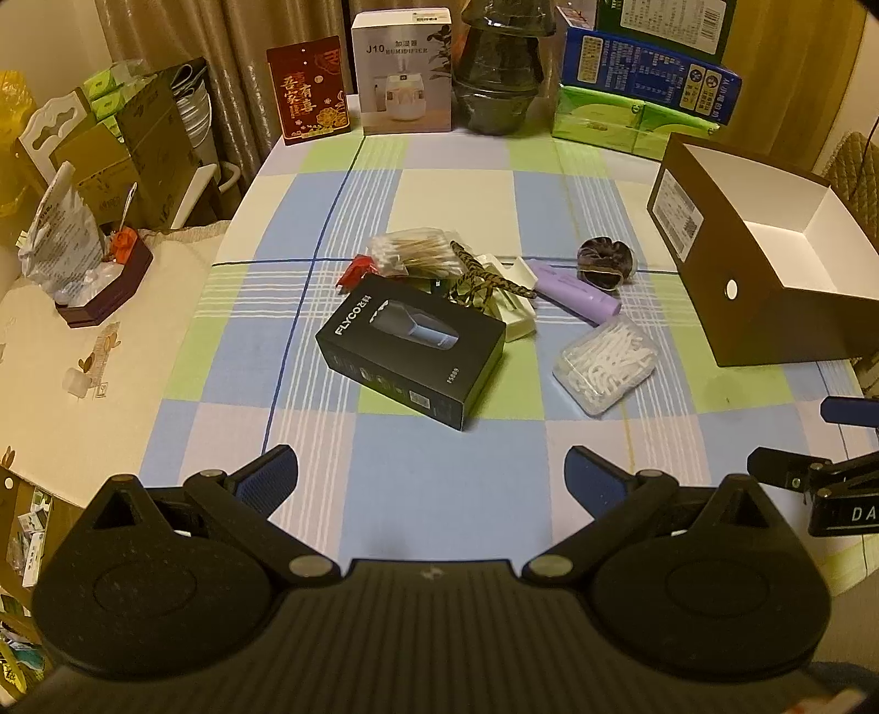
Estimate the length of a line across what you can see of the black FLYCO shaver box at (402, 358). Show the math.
Physical span ≈ 8.6 cm
Opposite edges: (385, 394), (433, 295)
Span in the image = sqrt((433 - 385)^2 + (394 - 295)^2) = 110 px
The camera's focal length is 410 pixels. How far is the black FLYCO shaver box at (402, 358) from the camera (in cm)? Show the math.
Distance = focal length * physical span / span in the image = 410 * 8.6 / 110 = 32.1 cm
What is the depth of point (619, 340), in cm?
31.8
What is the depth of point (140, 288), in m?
0.787
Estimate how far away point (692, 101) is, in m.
0.427
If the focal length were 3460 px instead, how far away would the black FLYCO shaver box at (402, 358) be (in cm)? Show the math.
Distance = focal length * physical span / span in the image = 3460 * 8.6 / 110 = 270.5 cm
